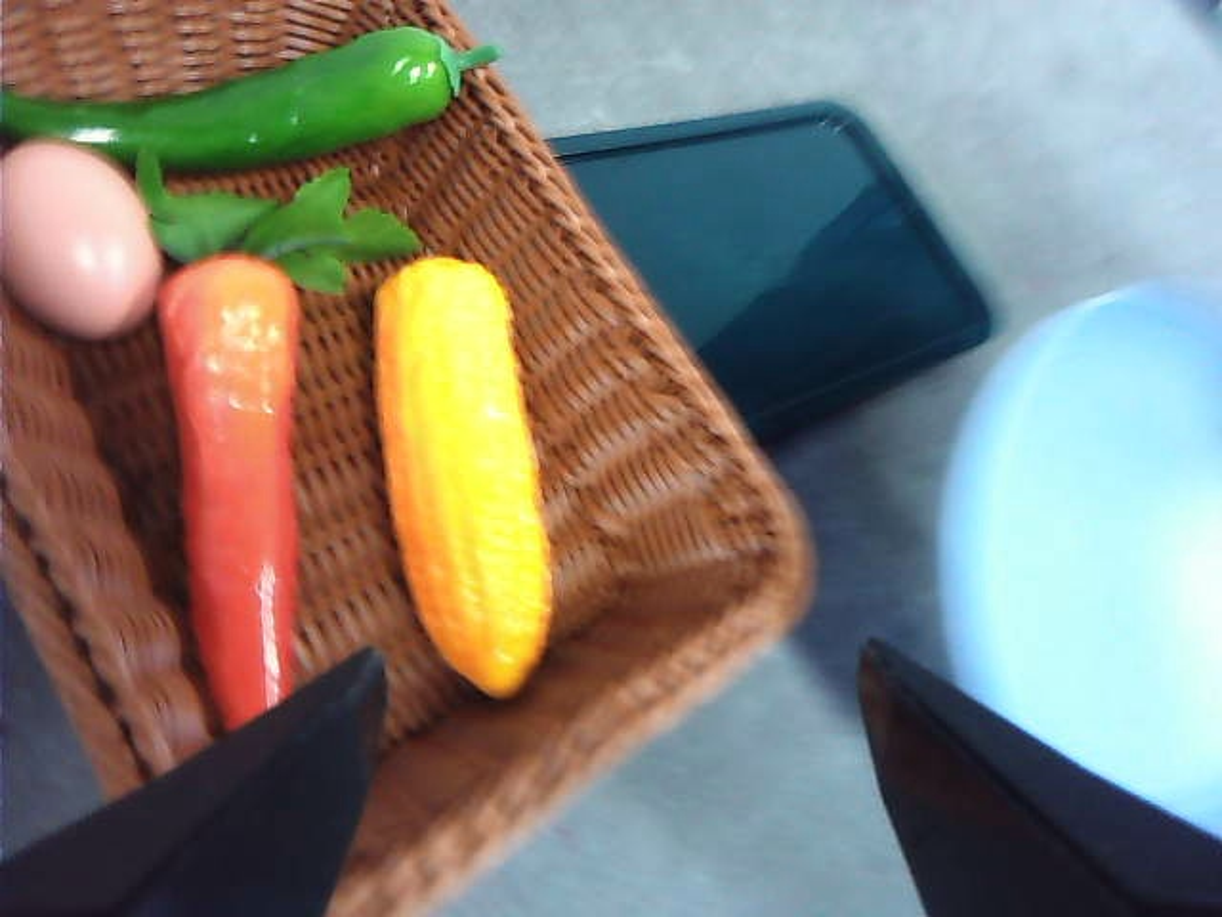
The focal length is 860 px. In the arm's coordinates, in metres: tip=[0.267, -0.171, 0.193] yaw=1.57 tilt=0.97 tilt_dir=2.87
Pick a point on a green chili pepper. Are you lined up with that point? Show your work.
Green chili pepper: at (270, 115)
Where the gripper would land if it went straight down: (474, 804)
Offset right in the picture: about -0.088 m
Offset up in the picture: about 0.217 m
Picture right, in the arm's axes = (cos(yaw), sin(yaw)) = (cos(1.57), sin(1.57)) = (0.001, 1.000)
Picture up, in the arm's axes = (-sin(yaw), cos(yaw)) = (-1.000, 0.001)
Move = offset right * picture right + offset up * picture up = -0.088 * (0.001, 1.000) + 0.217 * (-1.000, 0.001) = (-0.217, -0.088) m
Target = tip + move = (0.267, -0.171) + (-0.217, -0.088) = (0.050, -0.259) m
Length of the move = sqrt((-0.217)^2 + (-0.088)^2) = 0.234 m
Lined up (within 0.02 m)? 0.234 >= 0.02, so no
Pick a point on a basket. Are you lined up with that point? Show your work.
Basket: at (659, 505)
Where the gripper would land if it went straight down: (474, 804)
Offset right in the picture: about 0.061 m
Offset up in the picture: about 0.105 m
Picture right, in the arm's axes = (cos(yaw), sin(yaw)) = (cos(1.57), sin(1.57)) = (0.001, 1.000)
Picture up, in the arm's axes = (-sin(yaw), cos(yaw)) = (-1.000, 0.001)
Move = offset right * picture right + offset up * picture up = 0.061 * (0.001, 1.000) + 0.105 * (-1.000, 0.001) = (-0.105, 0.061) m
Target = tip + move = (0.267, -0.171) + (-0.105, 0.061) = (0.162, -0.110) m
Length of the move = sqrt((-0.105)^2 + 0.061^2) = 0.121 m
Lined up (within 0.02 m)? 0.121 >= 0.02, so no
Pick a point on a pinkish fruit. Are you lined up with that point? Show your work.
Pinkish fruit: at (75, 234)
Where the gripper would land if it went straight down: (474, 804)
Offset right in the picture: about -0.126 m
Offset up in the picture: about 0.145 m
Picture right, in the arm's axes = (cos(yaw), sin(yaw)) = (cos(1.57), sin(1.57)) = (0.001, 1.000)
Picture up, in the arm's axes = (-sin(yaw), cos(yaw)) = (-1.000, 0.001)
Move = offset right * picture right + offset up * picture up = -0.126 * (0.001, 1.000) + 0.145 * (-1.000, 0.001) = (-0.145, -0.126) m
Target = tip + move = (0.267, -0.171) + (-0.145, -0.126) = (0.122, -0.297) m
Length of the move = sqrt((-0.145)^2 + (-0.126)^2) = 0.192 m
Lined up (within 0.02 m)? 0.192 >= 0.02, so no
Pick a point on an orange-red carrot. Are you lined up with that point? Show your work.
Orange-red carrot: at (235, 480)
Where the gripper would land if it went straight down: (474, 804)
Offset right in the picture: about -0.070 m
Offset up in the picture: about 0.083 m
Picture right, in the arm's axes = (cos(yaw), sin(yaw)) = (cos(1.57), sin(1.57)) = (0.001, 1.000)
Picture up, in the arm's axes = (-sin(yaw), cos(yaw)) = (-1.000, 0.001)
Move = offset right * picture right + offset up * picture up = -0.070 * (0.001, 1.000) + 0.083 * (-1.000, 0.001) = (-0.083, -0.070) m
Target = tip + move = (0.267, -0.171) + (-0.083, -0.070) = (0.184, -0.241) m
Length of the move = sqrt((-0.083)^2 + (-0.070)^2) = 0.109 m
Lined up (within 0.02 m)? 0.109 >= 0.02, so no
